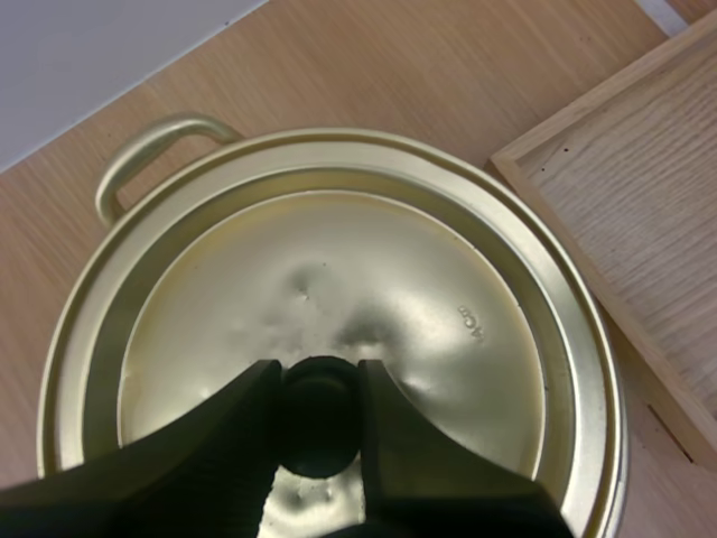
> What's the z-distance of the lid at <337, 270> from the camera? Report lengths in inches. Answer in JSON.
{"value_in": 6}
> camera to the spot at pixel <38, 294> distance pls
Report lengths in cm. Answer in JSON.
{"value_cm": 22}
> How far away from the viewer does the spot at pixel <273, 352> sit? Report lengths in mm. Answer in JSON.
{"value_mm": 141}
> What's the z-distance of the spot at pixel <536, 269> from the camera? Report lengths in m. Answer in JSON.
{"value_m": 0.13}
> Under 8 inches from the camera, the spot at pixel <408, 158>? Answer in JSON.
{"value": true}
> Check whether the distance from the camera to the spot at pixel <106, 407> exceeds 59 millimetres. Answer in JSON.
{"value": true}
